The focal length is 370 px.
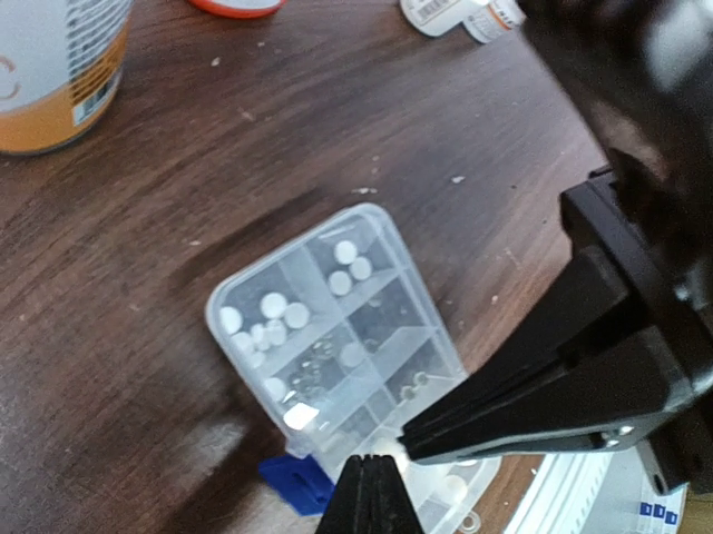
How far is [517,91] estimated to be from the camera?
0.803 ft

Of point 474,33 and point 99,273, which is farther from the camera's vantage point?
point 474,33

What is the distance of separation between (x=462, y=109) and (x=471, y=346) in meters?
0.131

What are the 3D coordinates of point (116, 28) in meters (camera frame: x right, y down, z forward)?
(-0.056, -0.056, 0.058)

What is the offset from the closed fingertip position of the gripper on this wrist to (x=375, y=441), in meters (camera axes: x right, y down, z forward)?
(0.002, 0.005, 0.033)

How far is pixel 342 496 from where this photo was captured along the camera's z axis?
7.2cm

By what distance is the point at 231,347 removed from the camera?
0.321 ft

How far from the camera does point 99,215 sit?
0.287ft

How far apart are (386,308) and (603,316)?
75 mm

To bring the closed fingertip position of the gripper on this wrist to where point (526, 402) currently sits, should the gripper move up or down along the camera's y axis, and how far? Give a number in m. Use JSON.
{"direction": "up", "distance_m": 0.022}

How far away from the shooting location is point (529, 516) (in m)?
0.197

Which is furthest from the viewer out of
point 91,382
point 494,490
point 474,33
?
point 474,33

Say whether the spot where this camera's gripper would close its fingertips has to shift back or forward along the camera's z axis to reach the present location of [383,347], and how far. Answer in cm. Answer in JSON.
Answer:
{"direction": "forward", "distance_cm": 3.9}

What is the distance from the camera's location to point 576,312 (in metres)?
0.083

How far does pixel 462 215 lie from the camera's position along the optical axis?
0.180m

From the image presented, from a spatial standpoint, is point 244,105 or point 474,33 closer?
point 244,105

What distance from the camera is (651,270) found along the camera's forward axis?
0.249ft

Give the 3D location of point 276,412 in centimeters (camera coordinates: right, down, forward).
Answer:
(-2.6, 3.9, 10.2)

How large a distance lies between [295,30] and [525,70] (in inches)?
8.64

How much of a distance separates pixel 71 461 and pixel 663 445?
175 millimetres

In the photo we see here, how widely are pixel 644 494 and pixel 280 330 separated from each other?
0.591 metres

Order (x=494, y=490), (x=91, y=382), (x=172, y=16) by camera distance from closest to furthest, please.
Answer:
(x=91, y=382)
(x=172, y=16)
(x=494, y=490)

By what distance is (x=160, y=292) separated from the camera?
0.317ft

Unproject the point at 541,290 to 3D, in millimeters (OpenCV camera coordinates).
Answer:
(111, 8, 221)

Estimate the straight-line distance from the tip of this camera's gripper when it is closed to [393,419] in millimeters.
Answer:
40

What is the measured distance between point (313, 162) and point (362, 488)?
0.354ft

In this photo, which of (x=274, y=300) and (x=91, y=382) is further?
(x=274, y=300)
